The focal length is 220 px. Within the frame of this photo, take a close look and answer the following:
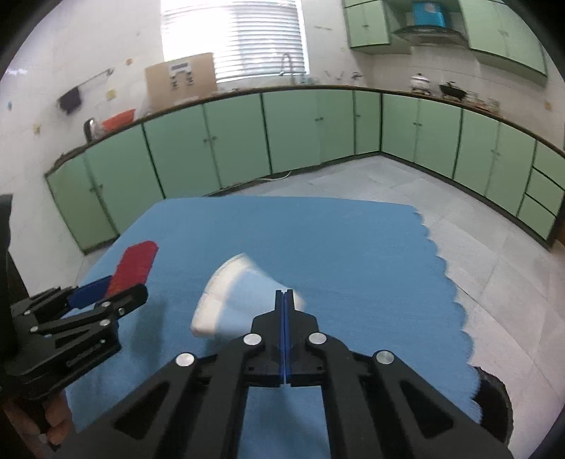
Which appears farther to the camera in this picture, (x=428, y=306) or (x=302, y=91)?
(x=302, y=91)

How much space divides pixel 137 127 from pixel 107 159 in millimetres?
291

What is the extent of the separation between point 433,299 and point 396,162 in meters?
2.256

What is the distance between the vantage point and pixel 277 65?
1.654 m

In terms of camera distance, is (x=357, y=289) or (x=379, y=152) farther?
(x=379, y=152)

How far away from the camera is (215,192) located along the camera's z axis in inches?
63.23

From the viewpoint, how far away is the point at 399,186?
1522 mm

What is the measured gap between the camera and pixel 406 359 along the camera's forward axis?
14.6 cm

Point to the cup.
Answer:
(236, 296)

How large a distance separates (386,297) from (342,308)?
4.9 cm

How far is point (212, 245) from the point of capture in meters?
0.308

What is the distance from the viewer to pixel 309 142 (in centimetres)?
171.8

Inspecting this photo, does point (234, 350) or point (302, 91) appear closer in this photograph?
point (234, 350)

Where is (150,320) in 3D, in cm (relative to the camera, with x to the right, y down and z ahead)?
(-15.6, 9.3, 20.9)

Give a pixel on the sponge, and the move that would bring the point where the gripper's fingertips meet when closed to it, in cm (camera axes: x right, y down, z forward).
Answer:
(136,263), offset (-13.7, -1.6, 3.9)

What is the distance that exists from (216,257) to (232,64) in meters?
2.080

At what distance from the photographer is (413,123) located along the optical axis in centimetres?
161.2

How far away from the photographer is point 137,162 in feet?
3.808

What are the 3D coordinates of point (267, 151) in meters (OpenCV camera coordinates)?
(-0.122, -0.704, 1.611)
